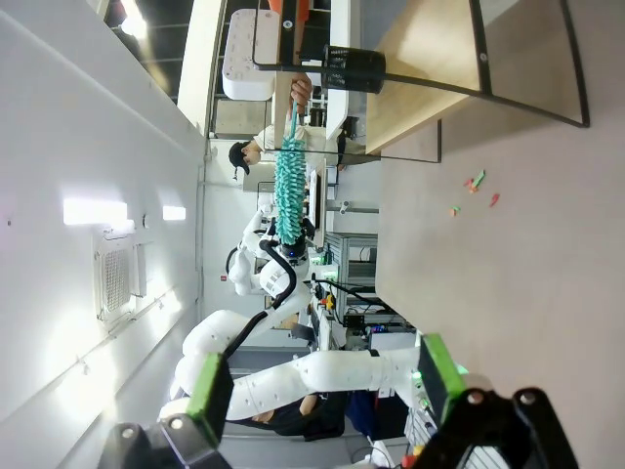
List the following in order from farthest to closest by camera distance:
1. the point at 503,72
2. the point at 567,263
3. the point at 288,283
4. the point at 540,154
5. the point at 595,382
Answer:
the point at 288,283, the point at 503,72, the point at 540,154, the point at 567,263, the point at 595,382

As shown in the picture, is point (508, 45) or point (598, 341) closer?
point (598, 341)

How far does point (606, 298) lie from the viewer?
279mm

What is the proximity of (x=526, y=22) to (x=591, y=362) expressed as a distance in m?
0.498

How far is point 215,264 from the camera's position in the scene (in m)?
5.348

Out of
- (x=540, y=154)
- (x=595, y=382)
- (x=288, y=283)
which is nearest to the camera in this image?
(x=595, y=382)

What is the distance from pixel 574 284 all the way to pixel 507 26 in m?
0.453

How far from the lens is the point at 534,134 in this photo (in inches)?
17.25

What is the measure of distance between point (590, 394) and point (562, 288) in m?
0.142

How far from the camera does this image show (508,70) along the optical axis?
1.626 ft

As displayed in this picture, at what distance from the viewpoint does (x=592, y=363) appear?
28.7 centimetres

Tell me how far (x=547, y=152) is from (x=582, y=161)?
0.085m

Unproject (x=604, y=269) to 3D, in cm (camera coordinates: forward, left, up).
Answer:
(28.8, -32.6, -2.6)

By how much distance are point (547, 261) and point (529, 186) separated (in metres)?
0.123

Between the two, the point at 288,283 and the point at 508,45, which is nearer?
the point at 508,45

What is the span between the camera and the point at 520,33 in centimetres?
43.3

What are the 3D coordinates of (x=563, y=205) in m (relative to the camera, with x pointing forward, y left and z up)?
(0.373, -0.334, 0.052)

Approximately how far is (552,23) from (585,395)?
483 millimetres

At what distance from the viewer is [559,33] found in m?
0.328

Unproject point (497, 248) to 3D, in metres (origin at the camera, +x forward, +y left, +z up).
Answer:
(0.560, -0.335, -0.005)

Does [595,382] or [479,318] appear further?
[479,318]

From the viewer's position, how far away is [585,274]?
323 millimetres

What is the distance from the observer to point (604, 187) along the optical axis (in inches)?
11.44
